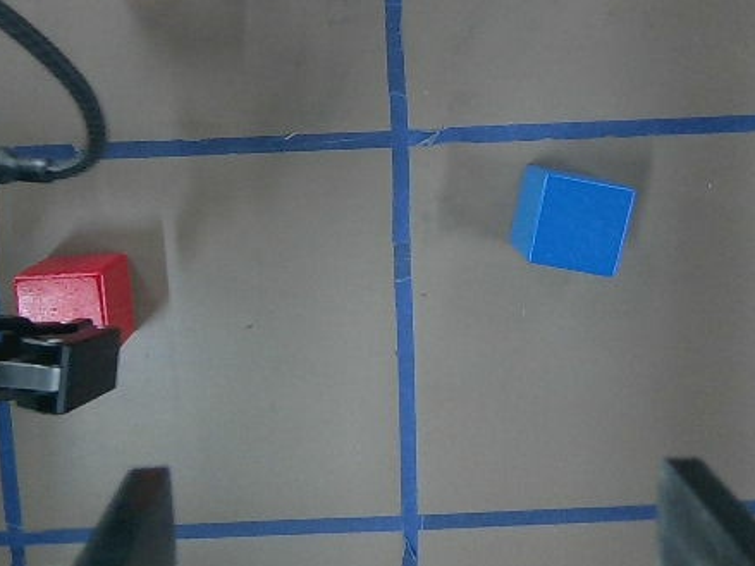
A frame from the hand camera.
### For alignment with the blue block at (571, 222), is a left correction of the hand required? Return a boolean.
false

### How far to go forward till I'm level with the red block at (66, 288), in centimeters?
about 26.4 cm

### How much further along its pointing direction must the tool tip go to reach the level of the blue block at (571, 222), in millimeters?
about 266 mm

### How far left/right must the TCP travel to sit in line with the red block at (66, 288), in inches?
6.5 in left

